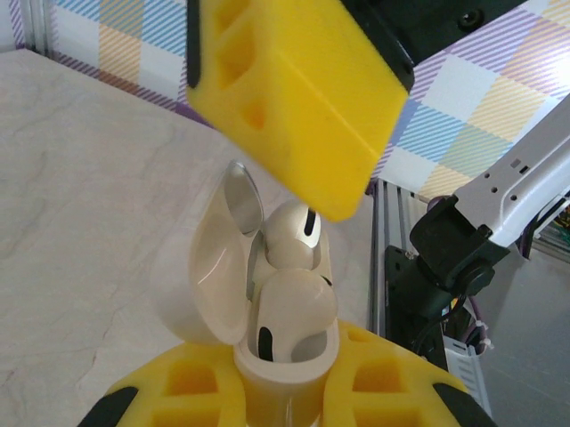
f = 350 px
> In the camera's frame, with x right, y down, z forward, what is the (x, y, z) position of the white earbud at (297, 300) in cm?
(0.4, 1.7, 6.9)
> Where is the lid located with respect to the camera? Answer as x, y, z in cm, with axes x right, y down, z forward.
(-1.4, 1.1, 6.1)
